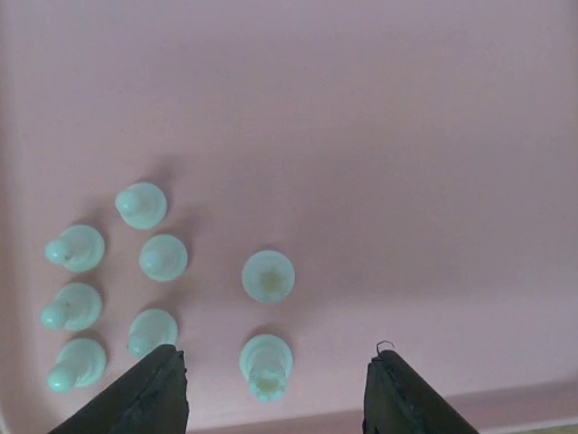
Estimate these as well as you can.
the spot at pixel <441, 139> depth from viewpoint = 163 mm.
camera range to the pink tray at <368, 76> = 162 mm.
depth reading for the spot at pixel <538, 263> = 163 mm.
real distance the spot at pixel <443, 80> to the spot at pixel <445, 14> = 25 mm.
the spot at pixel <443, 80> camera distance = 164 mm.
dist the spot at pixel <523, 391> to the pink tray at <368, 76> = 124 mm.
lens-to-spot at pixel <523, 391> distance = 161 mm.
